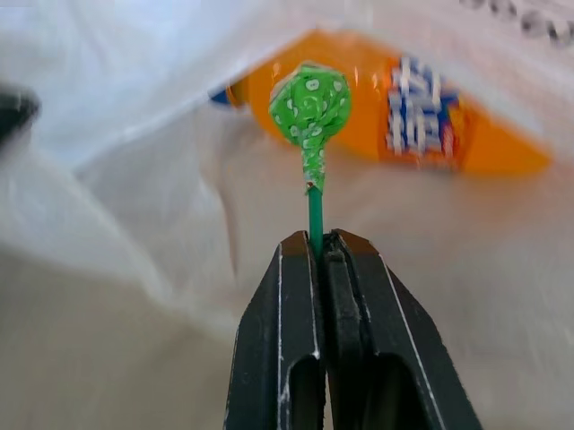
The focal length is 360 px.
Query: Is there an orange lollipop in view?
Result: no
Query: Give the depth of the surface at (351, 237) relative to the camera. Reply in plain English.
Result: The photo places the surface at (351, 237) at a depth of 8.8 cm.
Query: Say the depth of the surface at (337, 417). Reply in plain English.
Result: The surface at (337, 417) has a depth from the camera of 6.2 cm.
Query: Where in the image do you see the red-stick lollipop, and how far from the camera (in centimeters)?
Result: I can't spot any red-stick lollipop.
